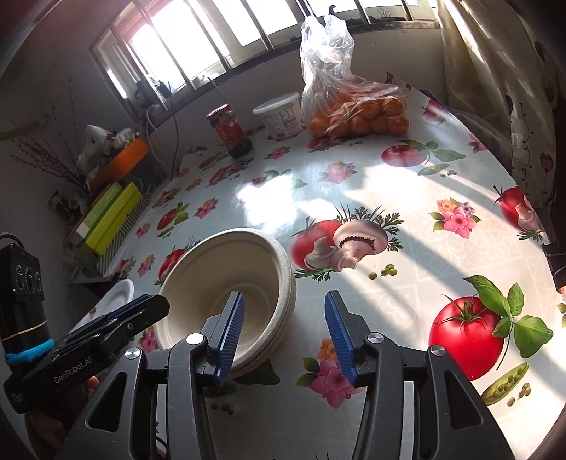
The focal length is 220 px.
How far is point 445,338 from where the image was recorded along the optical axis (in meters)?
0.12

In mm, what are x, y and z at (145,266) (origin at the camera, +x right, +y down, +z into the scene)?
(-272, 52, 368)

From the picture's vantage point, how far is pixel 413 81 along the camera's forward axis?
1.322 ft

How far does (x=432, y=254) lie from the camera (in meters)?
0.16

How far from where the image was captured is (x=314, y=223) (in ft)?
0.82

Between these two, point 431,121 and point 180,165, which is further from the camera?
point 180,165

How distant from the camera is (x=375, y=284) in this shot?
17.2 cm

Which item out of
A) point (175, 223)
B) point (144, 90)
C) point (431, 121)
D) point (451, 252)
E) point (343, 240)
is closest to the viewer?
point (451, 252)

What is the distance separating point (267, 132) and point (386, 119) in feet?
1.21

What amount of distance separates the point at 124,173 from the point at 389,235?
2.606ft

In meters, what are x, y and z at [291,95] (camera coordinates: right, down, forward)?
(0.020, -0.335, 0.423)

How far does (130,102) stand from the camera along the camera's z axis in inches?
22.15

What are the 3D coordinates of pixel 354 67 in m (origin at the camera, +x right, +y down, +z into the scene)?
(0.194, -0.463, 0.424)

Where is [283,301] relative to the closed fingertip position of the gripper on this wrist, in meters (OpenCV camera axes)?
(-0.001, 0.001, 0.002)

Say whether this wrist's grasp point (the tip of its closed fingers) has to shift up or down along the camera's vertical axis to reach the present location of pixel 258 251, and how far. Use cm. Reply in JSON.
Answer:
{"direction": "up", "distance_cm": 2.7}

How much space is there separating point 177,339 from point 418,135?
429 millimetres

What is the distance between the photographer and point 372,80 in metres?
0.44

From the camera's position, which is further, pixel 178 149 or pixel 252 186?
pixel 178 149

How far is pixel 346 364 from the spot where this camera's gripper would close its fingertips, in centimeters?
6.2

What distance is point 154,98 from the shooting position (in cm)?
55.7

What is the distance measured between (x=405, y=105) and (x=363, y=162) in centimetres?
17.2

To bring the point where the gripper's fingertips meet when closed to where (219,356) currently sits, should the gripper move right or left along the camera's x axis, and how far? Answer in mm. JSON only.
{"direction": "left", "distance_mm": 25}

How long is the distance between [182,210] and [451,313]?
0.49 m

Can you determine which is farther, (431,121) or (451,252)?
(431,121)

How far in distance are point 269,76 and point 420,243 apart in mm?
585

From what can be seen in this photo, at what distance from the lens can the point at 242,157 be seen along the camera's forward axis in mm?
506

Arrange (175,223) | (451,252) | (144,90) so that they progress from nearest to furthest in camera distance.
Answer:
(451,252), (175,223), (144,90)
